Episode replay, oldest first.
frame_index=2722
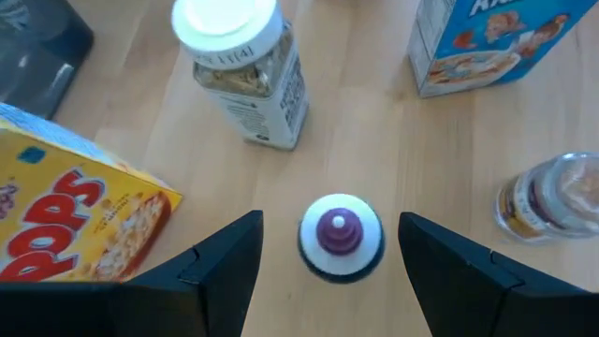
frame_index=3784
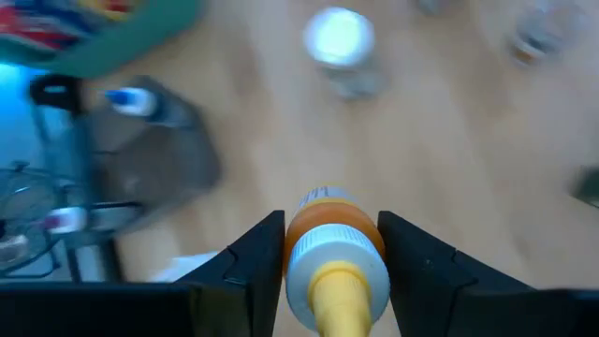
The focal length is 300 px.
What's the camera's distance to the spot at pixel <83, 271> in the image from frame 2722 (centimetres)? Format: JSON {"estimate_cm": 16.2}
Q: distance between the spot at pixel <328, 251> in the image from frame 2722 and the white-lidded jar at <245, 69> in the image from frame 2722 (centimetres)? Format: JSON {"estimate_cm": 8.6}
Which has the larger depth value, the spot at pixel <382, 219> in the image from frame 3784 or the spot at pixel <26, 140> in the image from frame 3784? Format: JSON {"estimate": "spot at pixel <26, 140> in the image from frame 3784"}
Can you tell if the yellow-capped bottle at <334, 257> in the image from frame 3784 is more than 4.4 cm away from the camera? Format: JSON {"estimate": true}
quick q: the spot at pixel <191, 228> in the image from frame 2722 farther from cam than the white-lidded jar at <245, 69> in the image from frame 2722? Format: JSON {"estimate": true}
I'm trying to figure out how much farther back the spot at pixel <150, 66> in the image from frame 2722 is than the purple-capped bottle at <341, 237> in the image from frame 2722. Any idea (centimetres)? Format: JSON {"estimate_cm": 16.5}
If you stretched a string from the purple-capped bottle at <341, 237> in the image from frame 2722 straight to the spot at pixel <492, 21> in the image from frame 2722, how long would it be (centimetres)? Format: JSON {"estimate_cm": 14.3}
